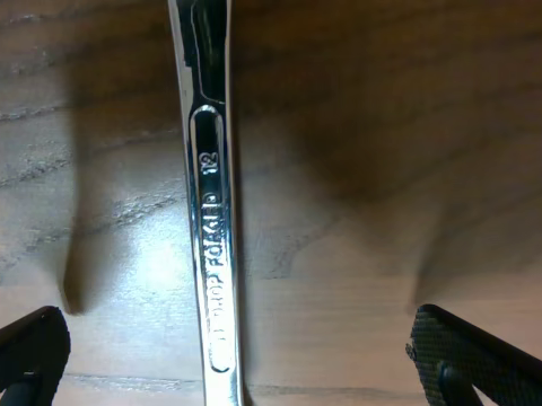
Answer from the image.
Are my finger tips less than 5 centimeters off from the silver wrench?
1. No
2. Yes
1.

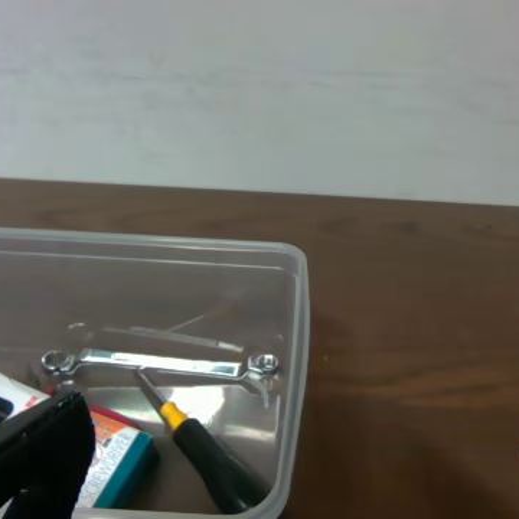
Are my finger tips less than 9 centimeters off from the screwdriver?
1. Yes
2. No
2.

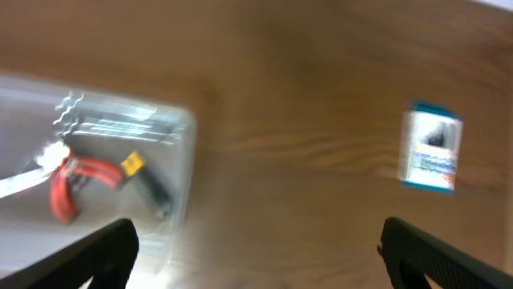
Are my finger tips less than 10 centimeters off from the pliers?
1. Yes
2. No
2.

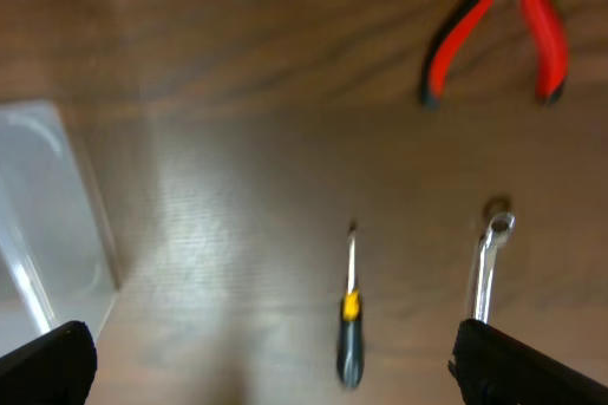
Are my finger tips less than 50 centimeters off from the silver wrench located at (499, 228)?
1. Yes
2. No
1.

